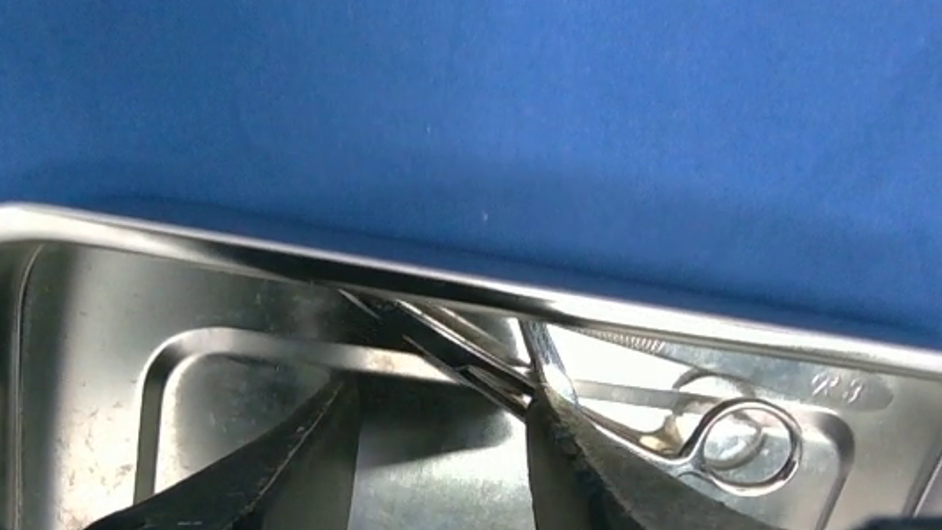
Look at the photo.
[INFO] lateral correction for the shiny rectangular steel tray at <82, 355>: Left
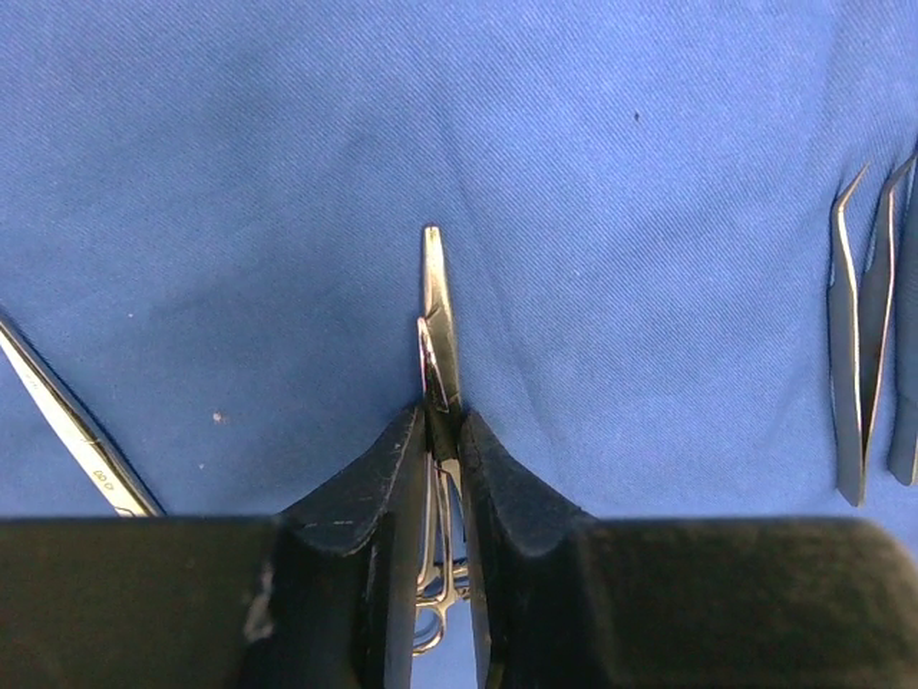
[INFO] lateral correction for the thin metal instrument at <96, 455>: Left
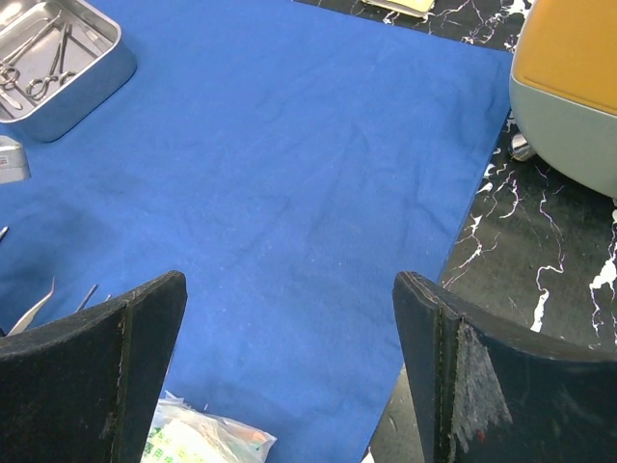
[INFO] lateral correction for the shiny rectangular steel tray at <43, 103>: Left
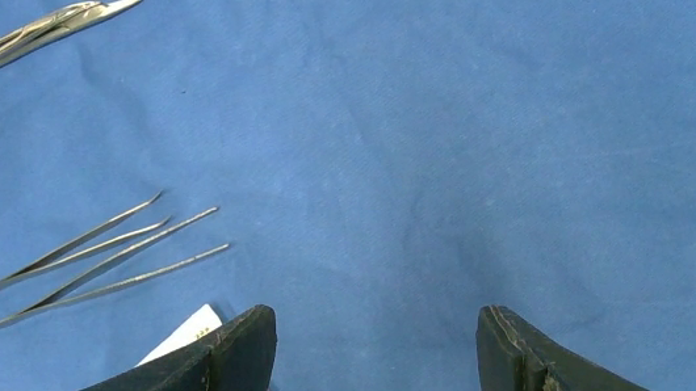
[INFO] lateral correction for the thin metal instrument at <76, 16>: Left
